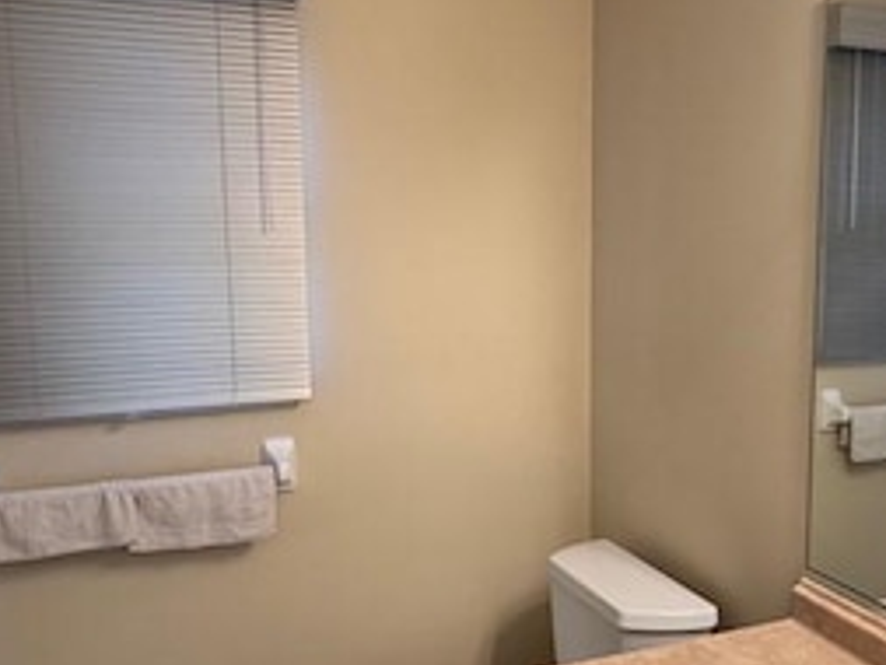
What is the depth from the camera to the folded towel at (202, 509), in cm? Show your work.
Edge pixels: (129, 520), (278, 503)
True size parallel to the image plane ≈ 31.7 cm
Size in pixels = √((278 − 129)² + (520 − 503)²) = 150 px
Focal length ≈ 910 px
Depth = focal length × true size / size in pixels = 910 × 31.7 / 150 = 192.3 cm
